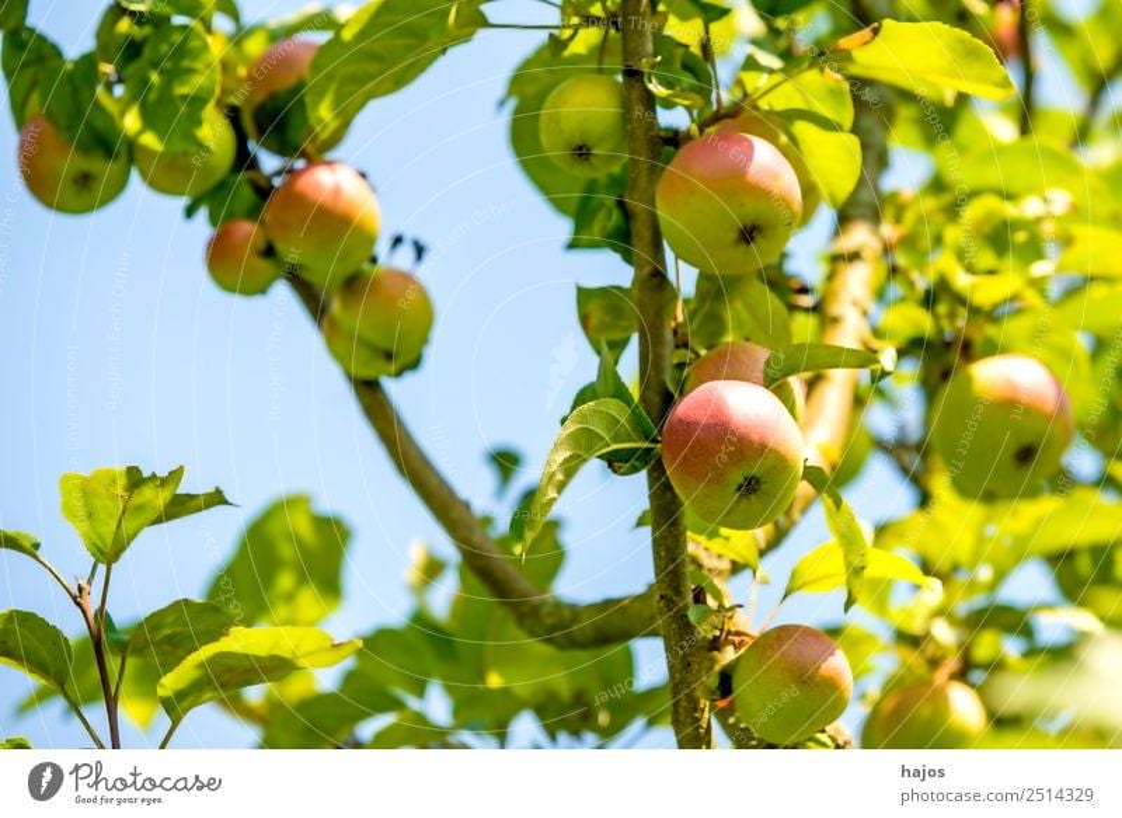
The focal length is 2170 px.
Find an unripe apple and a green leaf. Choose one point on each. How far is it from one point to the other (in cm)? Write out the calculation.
Unripe apple: pixel (732, 453), depth ≈ 84.7 cm
Green leaf: pixel (247, 664), depth ≈ 90.5 cm
Difference in the image plane ≈ 21.7 cm
Depth difference = 90.5 − 84.7 = 5.8 cm
Total distance = √(difference in the image plane² + depth difference²) = √(21.7² + 5.8²) = 22.5 cm
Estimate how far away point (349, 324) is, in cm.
116.7
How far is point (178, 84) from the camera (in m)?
1.101
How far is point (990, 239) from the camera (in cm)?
127.5
